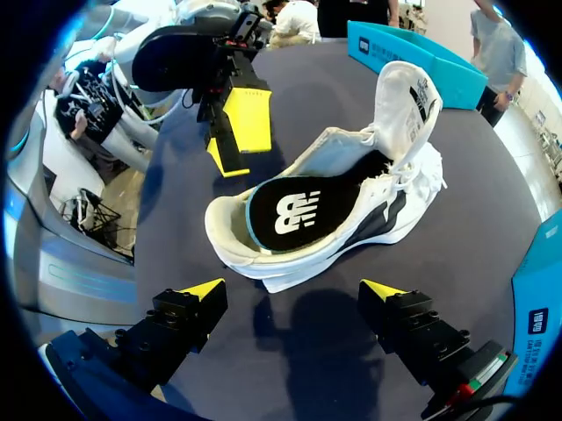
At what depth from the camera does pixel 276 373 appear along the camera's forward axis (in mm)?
157

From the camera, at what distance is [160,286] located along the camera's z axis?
0.216 metres

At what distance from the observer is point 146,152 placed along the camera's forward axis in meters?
1.652

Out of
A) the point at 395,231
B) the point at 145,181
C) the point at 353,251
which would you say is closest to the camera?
the point at 395,231

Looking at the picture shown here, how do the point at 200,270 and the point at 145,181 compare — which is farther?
the point at 145,181

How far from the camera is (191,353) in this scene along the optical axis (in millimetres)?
172

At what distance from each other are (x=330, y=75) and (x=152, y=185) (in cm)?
49.7

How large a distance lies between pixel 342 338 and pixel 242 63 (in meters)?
0.276

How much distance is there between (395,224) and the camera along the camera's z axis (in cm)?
16.7

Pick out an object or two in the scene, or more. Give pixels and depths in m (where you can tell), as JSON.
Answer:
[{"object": "tongue", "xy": [405, 96]}, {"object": "black insole", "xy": [302, 210], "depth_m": 0.148}]

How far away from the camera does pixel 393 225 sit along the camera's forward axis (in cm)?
16.7

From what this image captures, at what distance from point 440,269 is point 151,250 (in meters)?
0.436

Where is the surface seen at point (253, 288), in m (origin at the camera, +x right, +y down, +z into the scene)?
(-0.047, 0.087, 0.202)

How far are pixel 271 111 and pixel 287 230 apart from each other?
28.8cm

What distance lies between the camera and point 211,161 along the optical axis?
0.294m

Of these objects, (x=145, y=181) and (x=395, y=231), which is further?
(x=145, y=181)

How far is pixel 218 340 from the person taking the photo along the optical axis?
18.0 cm

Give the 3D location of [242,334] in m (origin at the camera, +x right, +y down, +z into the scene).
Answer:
(-0.060, 0.142, 0.181)
